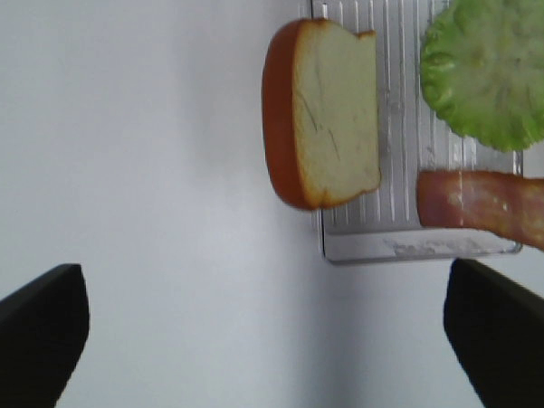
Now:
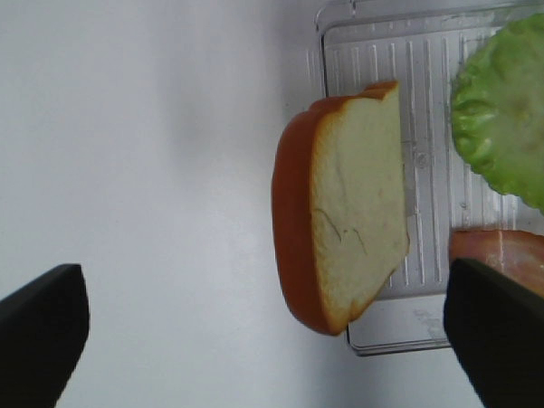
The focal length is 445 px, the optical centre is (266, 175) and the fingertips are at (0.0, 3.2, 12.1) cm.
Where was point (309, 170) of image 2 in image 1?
[292, 57]
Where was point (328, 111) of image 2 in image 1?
[310, 21]
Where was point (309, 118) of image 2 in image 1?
[294, 22]
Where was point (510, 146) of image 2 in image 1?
[469, 91]
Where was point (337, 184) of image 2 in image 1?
[315, 83]
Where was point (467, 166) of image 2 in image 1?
[433, 113]
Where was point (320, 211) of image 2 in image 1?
[300, 96]
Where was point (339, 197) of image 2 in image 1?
[317, 95]
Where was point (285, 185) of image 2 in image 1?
[274, 70]
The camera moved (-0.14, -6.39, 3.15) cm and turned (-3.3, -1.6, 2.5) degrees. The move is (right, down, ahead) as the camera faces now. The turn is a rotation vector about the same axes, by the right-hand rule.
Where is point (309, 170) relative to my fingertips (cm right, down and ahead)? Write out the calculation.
Match in image 1: (292, 57)
Lens distortion: small
Without the rotation = (292, 57) rotated by (3.3, 1.6, -2.5) degrees = (299, 28)
Shift in y = 28 - 170 = -142 px
Pixels from centre = 28 - 175 = -147 px
Depth = (focal length × move down - pixels from centre × move ahead) / shift = (445 × (-6.39) - (-147) × 3.15) / (-142) = (-2843.55 - (-463.05)) / (-142) = -2380.5 / (-142) = 16.8 cm
Right of the camera = (x - centre x) × depth / focal length = (309 - 266) × 16.8 / 445 = 1.6 cm
Down from the camera = (y - centre y) × depth / focal length = (170 - 175) × 16.8 / 445 = -0.2 cm
From the fingertips = (right, down, depth) - fingertips = (1.6, -0.2, 16.8) - (0.0, 3.2, 12.1) = (1.6, -3.4, 4.7) cm
If I closed now, would that point be between the fingertips? no
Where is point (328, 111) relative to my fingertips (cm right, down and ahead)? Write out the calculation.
Match in image 1: (310, 21)
Lens distortion: small
Without the rotation = (310, 21) rotated by (3.3, 1.6, -2.5) degrees = (316, -11)
Shift in y = -11 - 111 = -122 px
Pixels from centre = -11 - 175 = -186 px
Depth = (focal length × move down - pixels from centre × move ahead) / shift = (445 × (-6.39) - (-186) × 3.15) / (-122) = (-2843.55 - (-585.9)) / (-122) = -2257.65 / (-122) = 18.5 cm
Right of the camera = (x - centre x) × depth / focal length = (328 - 266) × 18.5 / 445 = 2.6 cm
Down from the camera = (y - centre y) × depth / focal length = (111 - 175) × 18.5 / 445 = -2.7 cm
From the fingertips = (right, down, depth) - fingertips = (2.6, -2.7, 18.5) - (0.0, 3.2, 12.1) = (2.6, -5.9, 6.4) cm
If I closed now, would that point be between the fingertips? no
